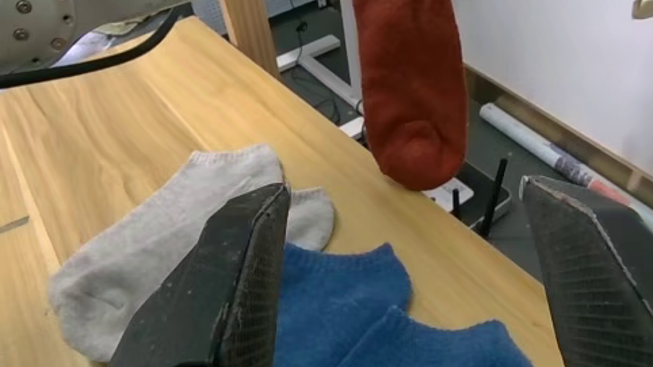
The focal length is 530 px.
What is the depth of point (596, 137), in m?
1.18
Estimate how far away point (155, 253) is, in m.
0.36
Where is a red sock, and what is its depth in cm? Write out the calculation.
Position in the image: (413, 94)
Edges: (361, 62), (459, 51)
Apparent span = sqrt((459 - 361)^2 + (62 - 51)^2) = 99 px
Real span ≈ 6.8 cm
Distance = focal length * real span / apparent span = 530 * 6.8 / 99 = 36.4 cm
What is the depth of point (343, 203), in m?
0.40
